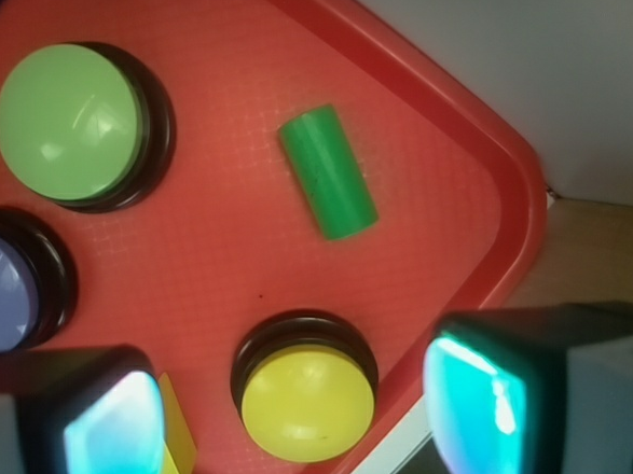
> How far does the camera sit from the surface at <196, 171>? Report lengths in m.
0.187
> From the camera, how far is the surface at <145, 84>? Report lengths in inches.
6.2
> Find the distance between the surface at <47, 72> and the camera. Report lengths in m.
0.138
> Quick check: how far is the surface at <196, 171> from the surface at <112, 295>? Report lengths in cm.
8.7
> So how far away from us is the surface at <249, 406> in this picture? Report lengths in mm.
176
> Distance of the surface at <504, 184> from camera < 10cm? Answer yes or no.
No
